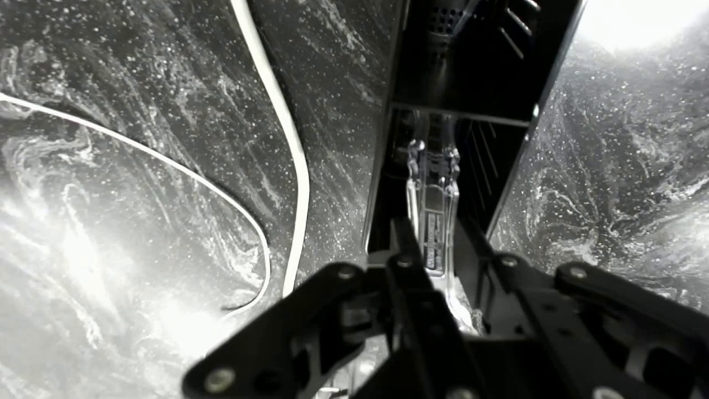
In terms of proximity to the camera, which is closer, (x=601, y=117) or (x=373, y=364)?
(x=601, y=117)

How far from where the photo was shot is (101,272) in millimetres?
430

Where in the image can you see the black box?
(462, 116)

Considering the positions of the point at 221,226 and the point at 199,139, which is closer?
the point at 199,139

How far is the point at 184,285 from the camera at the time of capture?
43.0 centimetres

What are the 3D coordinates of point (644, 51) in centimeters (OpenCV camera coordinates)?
(17.8, -9.3, 25.3)

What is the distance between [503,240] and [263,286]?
0.238 metres

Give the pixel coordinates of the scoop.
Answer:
(434, 233)

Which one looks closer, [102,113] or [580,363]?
[580,363]

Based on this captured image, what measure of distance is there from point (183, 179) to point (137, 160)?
39mm

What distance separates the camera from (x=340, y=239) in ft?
1.214

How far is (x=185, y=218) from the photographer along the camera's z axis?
0.373 meters

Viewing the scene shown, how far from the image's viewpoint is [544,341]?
0.086m

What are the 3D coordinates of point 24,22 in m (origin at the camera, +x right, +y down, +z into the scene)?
(-0.230, -0.122, 0.280)

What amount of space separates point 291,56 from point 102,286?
0.346 metres

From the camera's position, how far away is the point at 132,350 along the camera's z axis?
515 mm

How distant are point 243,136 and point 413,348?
26.5 centimetres

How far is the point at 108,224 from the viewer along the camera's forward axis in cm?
38.7

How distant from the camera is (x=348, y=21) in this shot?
0.848 feet
